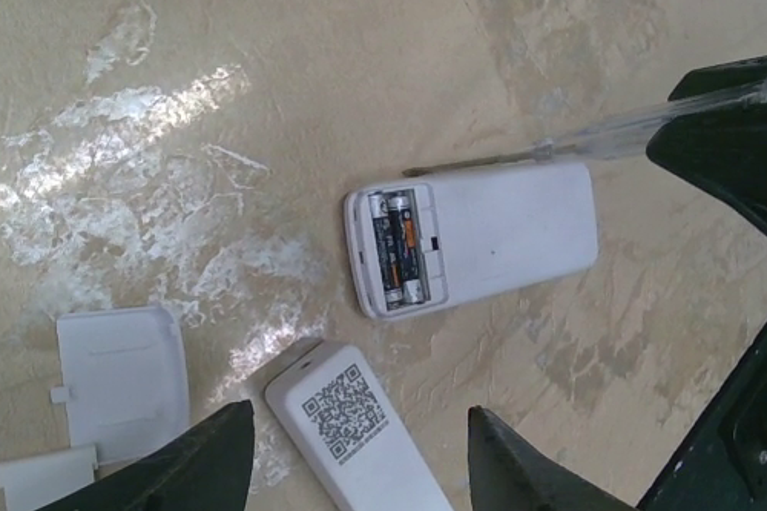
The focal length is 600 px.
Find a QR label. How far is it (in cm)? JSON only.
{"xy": [345, 412], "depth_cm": 21.5}
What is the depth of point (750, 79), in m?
0.151
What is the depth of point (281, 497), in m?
0.226
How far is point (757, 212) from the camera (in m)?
0.160
